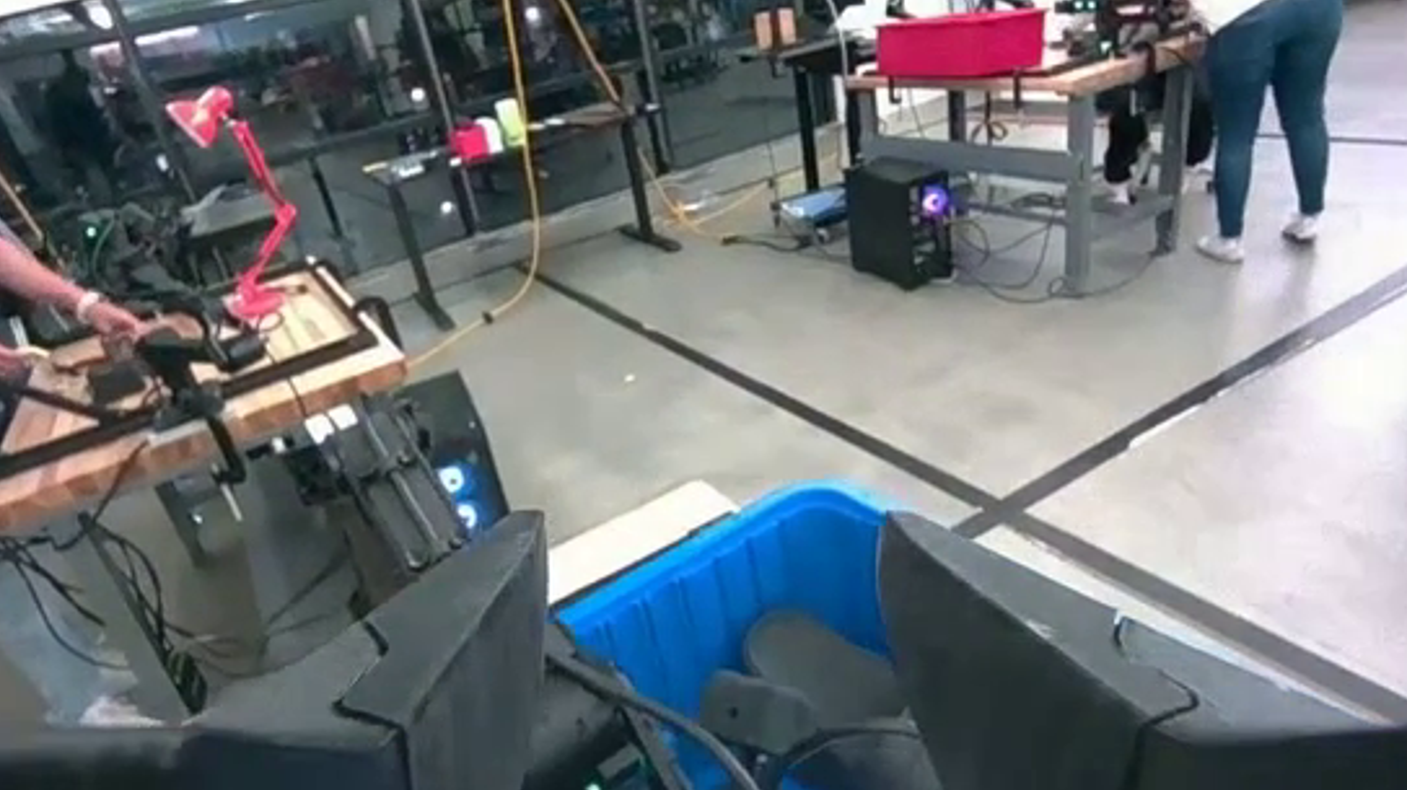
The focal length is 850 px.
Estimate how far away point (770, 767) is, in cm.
44.6
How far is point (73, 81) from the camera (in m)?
4.34
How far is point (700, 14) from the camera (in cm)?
523.6
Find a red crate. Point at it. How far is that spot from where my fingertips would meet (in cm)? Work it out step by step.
Where the fingertips would meet: at (735, 542), depth ~ 10.9 cm
Red crate: at (978, 42), depth ~ 323.0 cm
Forward = object depth - fingertip depth = 323.0 - 10.9 = 312.1 cm
Right of the fingertips ~ 124.1 cm
Down from the fingertips ~ -139.2 cm
Straight-line distance = sqrt(forward**2 + right**2 + down**2) = sqrt(312.1**2 + 124.1**2 + (-139.2)**2) = 363.6 cm
